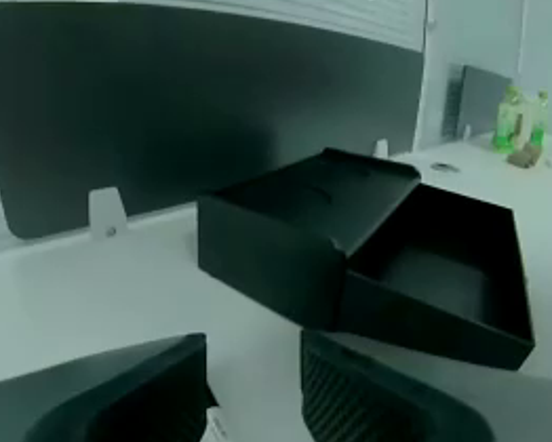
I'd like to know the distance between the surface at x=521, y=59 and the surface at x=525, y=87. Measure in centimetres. 15.2
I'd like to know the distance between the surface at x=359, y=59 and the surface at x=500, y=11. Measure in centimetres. 111.2
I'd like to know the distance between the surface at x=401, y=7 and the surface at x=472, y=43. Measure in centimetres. 51.6
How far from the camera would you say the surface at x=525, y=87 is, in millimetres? 1415
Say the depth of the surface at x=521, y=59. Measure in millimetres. 1377
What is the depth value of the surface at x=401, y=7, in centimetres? 58.4
